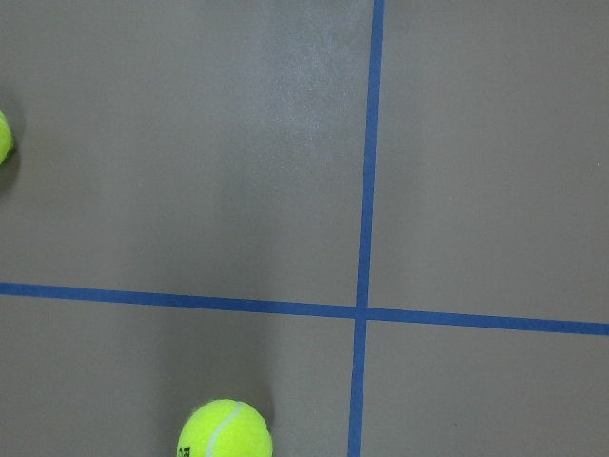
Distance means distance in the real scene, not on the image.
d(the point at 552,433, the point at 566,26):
14.3 inches
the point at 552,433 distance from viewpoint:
14.2 inches
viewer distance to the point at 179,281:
14.7 inches
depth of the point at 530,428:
14.2 inches
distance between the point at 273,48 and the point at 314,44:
1.5 inches
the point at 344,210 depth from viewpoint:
15.1 inches
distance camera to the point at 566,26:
16.0 inches
